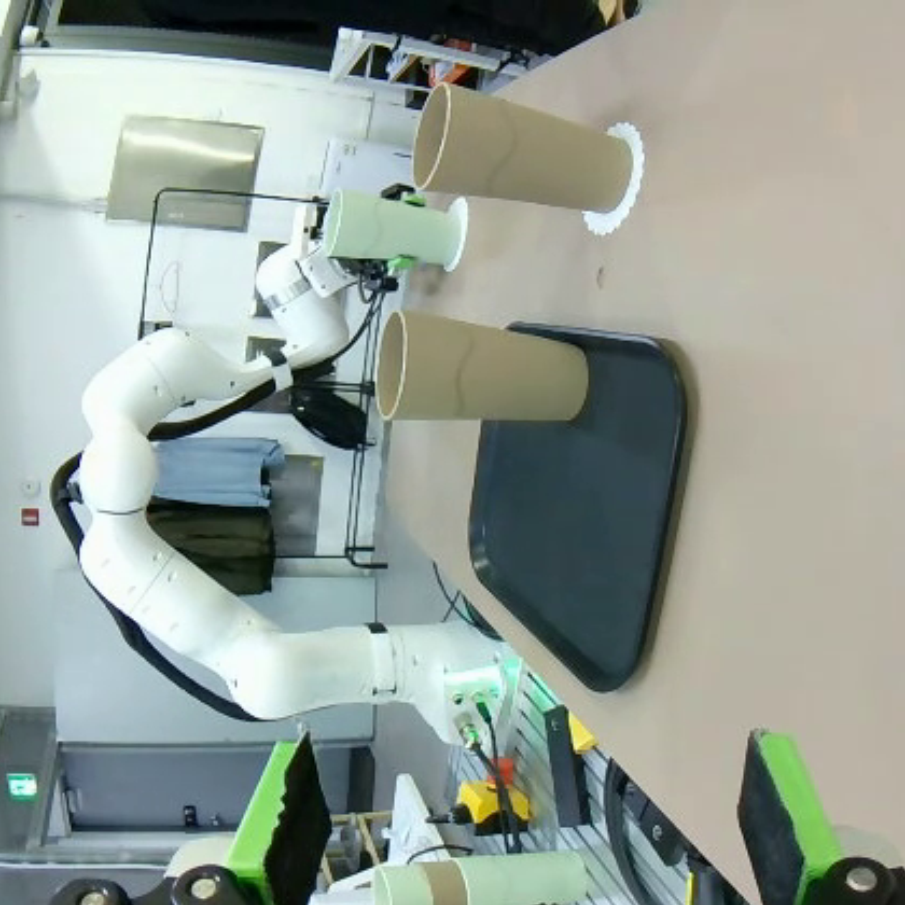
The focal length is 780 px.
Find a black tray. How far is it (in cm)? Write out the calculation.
Location: (572, 505)
Edge pixels: (551, 651), (597, 333)
Apparent size = √((597 − 551)² + (651 − 333)²) = 321 px
Physical size ≈ 26.4 cm
Depth = focal length × physical size / apparent size = 780 × 26.4 / 321 = 64.1 cm
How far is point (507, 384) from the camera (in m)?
0.59
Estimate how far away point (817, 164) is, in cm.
38.3
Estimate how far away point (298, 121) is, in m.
3.75
